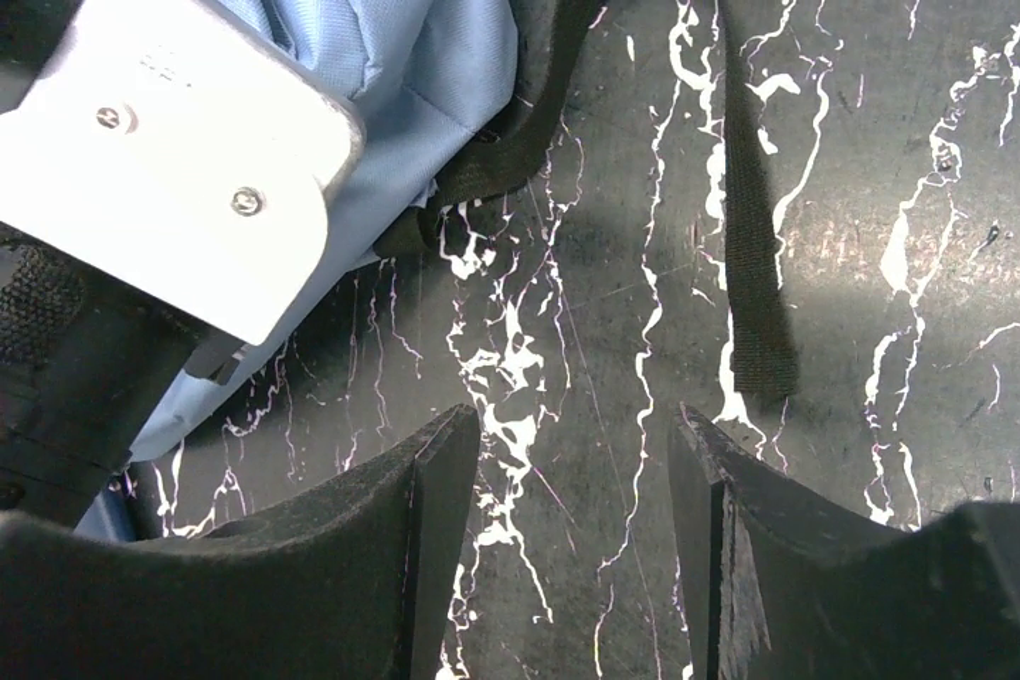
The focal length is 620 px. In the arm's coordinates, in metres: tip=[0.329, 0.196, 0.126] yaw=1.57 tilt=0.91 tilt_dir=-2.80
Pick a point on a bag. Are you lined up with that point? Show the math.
Bag: at (425, 57)
Where the gripper would land, going straight down: (688, 379)
Error right in the image ~ -0.088 m
Error up in the image ~ 0.125 m
Image right, in the arm's axes = (cos(yaw), sin(yaw)) = (cos(1.57), sin(1.57)) = (0.001, 1.000)
Image up, in the arm's axes = (-sin(yaw), cos(yaw)) = (-1.000, 0.001)
Move = error right * image right + error up * image up = -0.088 * (0.001, 1.000) + 0.125 * (-1.000, 0.001) = (-0.125, -0.088) m
Goal = tip + move = (0.329, 0.196) + (-0.125, -0.088) = (0.204, 0.108) m
Length of the move = sqrt((-0.125)**2 + (-0.088)**2) = 0.153 m
Lined up (within 0.02 m)? 0.153 >= 0.02, so no
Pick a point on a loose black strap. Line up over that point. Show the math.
Loose black strap: at (751, 214)
Where the gripper would land, going straight down: (688, 379)
Error right in the image ~ 0.026 m
Error up in the image ~ 0.065 m
Image right, in the arm's axes = (cos(yaw), sin(yaw)) = (cos(1.57), sin(1.57)) = (0.001, 1.000)
Image up, in the arm's axes = (-sin(yaw), cos(yaw)) = (-1.000, 0.001)
Move = error right * image right + error up * image up = 0.026 * (0.001, 1.000) + 0.065 * (-1.000, 0.001) = (-0.065, 0.026) m
Goal = tip + move = (0.329, 0.196) + (-0.065, 0.026) = (0.264, 0.222) m
Length of the move = sqrt((-0.065)**2 + 0.026**2) = 0.070 m
Lined up already (within 0.02 m)? 0.070 >= 0.02, so no
